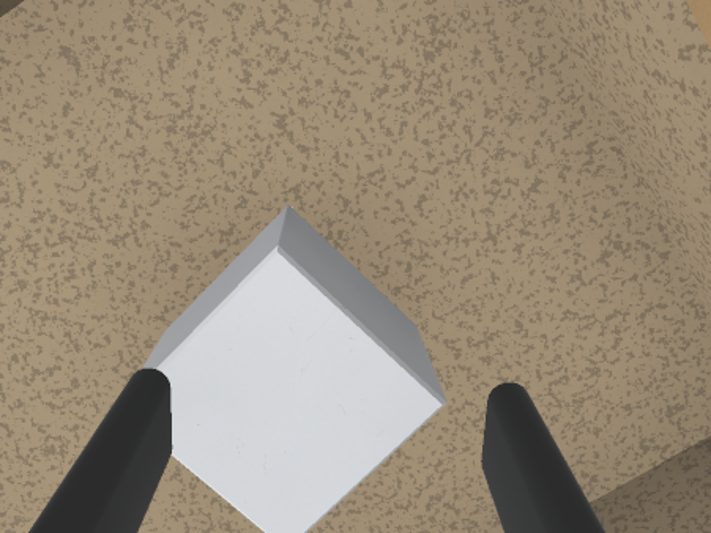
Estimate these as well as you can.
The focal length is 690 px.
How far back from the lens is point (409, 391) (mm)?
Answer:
153
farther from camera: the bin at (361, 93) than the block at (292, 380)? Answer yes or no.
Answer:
yes
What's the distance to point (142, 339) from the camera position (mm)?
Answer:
202
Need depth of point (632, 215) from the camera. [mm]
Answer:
199
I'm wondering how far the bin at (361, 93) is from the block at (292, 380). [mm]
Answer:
82
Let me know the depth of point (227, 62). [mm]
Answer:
182
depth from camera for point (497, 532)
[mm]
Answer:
224
